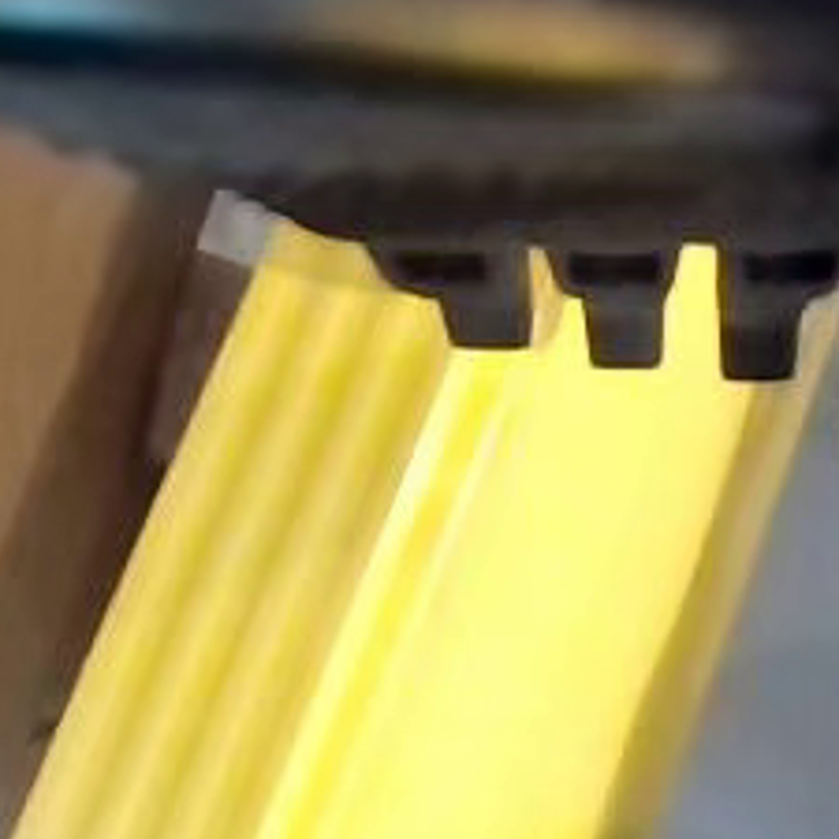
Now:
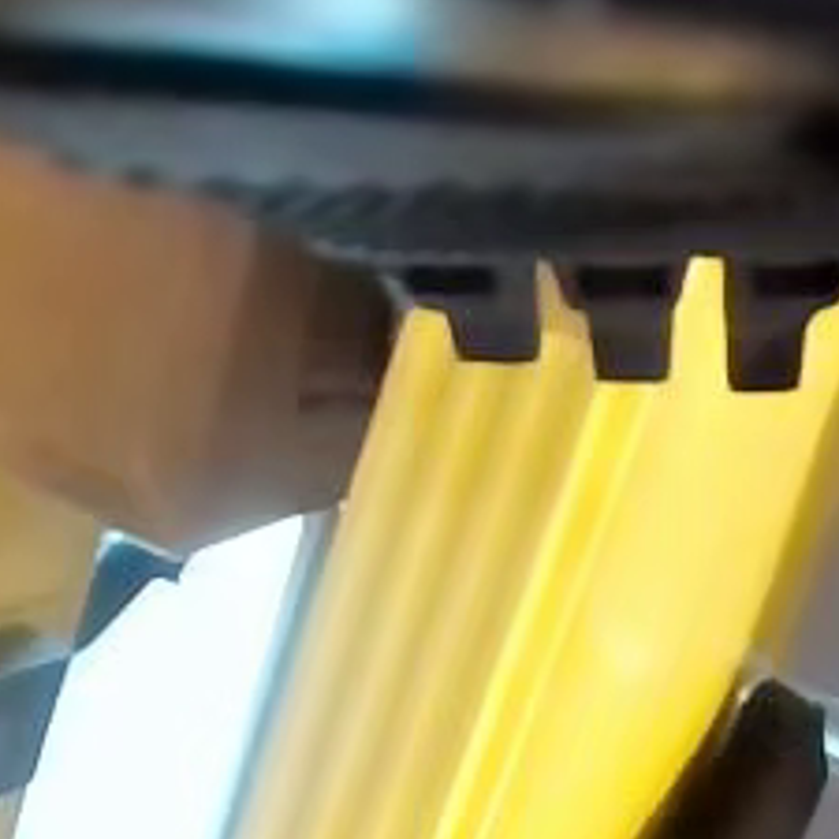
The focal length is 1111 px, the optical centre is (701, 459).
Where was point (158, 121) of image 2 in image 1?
on the gripper
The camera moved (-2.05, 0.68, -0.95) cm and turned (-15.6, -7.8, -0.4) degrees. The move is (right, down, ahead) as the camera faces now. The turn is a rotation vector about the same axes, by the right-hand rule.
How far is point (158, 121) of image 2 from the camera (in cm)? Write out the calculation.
In image 1: it moves with the camera, so can't triangulate
Estimated depth: about 5.6 cm
